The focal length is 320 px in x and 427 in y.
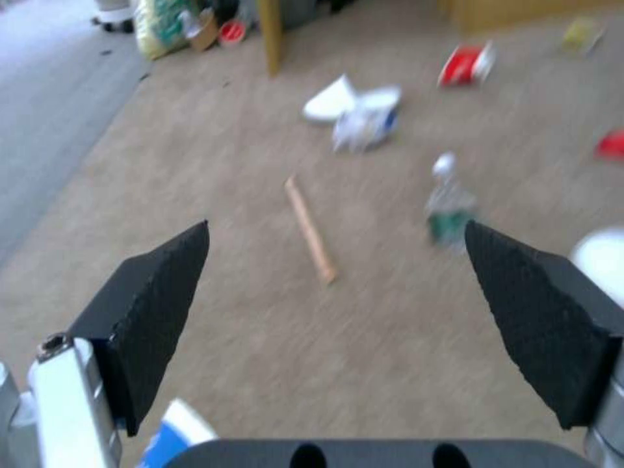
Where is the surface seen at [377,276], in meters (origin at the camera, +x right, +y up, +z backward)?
(0.111, -0.055, -0.531)

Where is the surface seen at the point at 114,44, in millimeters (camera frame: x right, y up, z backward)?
(-1104, 789, -1721)

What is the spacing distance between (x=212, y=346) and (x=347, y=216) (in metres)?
0.311

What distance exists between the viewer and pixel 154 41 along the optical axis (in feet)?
4.554

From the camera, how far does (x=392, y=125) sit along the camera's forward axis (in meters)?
0.731

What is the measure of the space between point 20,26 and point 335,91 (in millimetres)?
3001

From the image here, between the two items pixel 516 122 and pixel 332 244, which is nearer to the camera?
pixel 332 244

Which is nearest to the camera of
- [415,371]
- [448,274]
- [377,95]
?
[415,371]

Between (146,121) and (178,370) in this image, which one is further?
(146,121)

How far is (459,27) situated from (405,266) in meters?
0.893

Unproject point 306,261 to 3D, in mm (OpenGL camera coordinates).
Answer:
(-11, -39, -577)

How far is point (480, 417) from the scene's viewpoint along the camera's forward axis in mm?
383

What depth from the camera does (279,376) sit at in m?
0.454

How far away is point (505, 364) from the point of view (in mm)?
414

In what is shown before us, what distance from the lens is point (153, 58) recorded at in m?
1.432

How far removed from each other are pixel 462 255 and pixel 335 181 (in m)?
0.291

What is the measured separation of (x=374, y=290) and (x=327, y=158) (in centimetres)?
32.5

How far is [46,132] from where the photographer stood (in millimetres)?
1129

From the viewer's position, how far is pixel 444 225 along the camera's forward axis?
0.558 metres

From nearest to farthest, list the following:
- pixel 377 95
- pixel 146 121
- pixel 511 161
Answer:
pixel 511 161 → pixel 377 95 → pixel 146 121

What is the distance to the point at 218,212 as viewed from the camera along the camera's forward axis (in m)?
0.701

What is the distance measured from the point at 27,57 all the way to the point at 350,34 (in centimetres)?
195.6

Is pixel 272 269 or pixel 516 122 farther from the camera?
pixel 516 122
